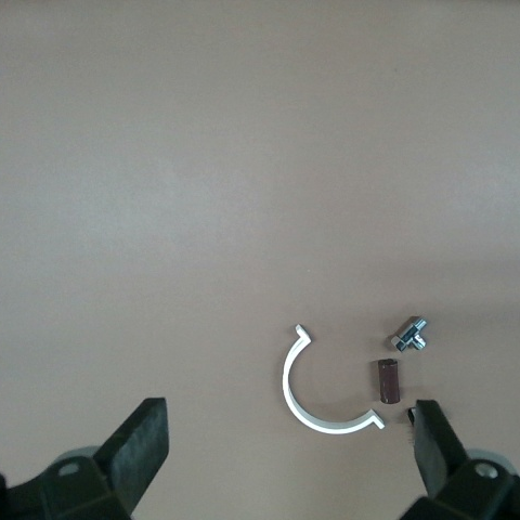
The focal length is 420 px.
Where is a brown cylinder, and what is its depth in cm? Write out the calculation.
Location: (390, 394)
Edge pixels: (387, 359), (390, 403)
Size in pixels = √((390 - 387)² + (403 - 359)²) = 44 px
True size ≈ 6.7 cm
Depth = focal length · true size / size in pixels = 420 · 6.7 / 44 = 64.0 cm
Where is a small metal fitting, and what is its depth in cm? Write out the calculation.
Location: (408, 336)
Edge pixels: (399, 350), (427, 322)
Size in pixels = √((427 - 399)² + (350 - 322)²) = 40 px
True size ≈ 5.9 cm
Depth = focal length · true size / size in pixels = 420 · 5.9 / 40 = 62.0 cm
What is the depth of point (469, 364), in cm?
65.1
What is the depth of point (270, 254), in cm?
62.6
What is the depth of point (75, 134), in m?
0.601
